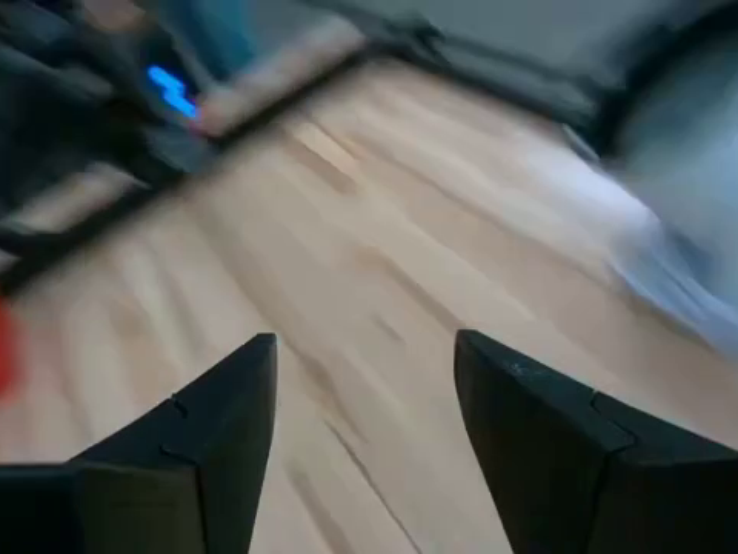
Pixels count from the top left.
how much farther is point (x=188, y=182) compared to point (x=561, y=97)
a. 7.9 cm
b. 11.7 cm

b.

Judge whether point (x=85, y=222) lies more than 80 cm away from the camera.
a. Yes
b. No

b.

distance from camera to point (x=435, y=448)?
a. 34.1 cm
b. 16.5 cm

a.

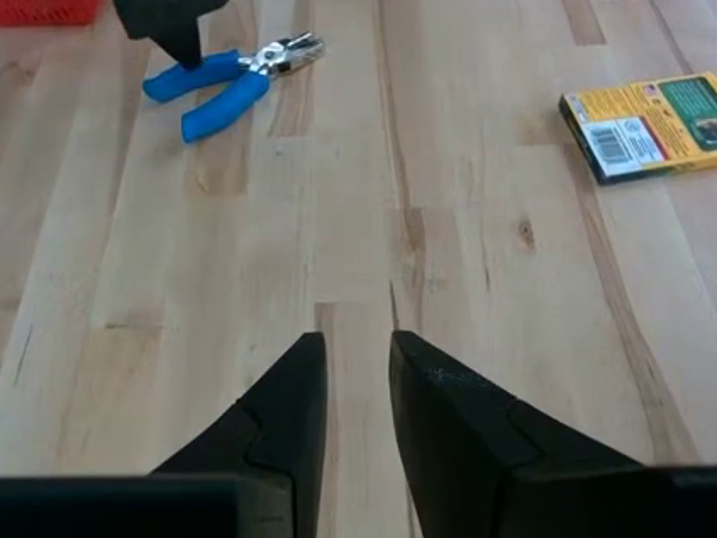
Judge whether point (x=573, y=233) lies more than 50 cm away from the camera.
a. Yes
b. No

b.

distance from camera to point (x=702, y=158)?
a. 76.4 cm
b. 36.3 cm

b.

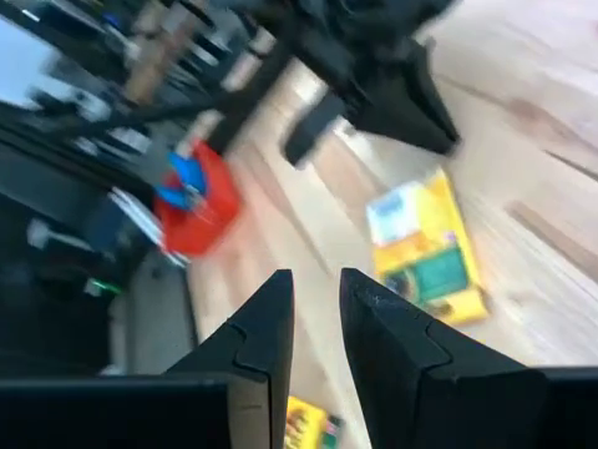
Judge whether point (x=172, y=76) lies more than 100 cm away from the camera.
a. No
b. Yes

b.

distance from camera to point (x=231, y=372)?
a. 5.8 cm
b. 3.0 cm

a.

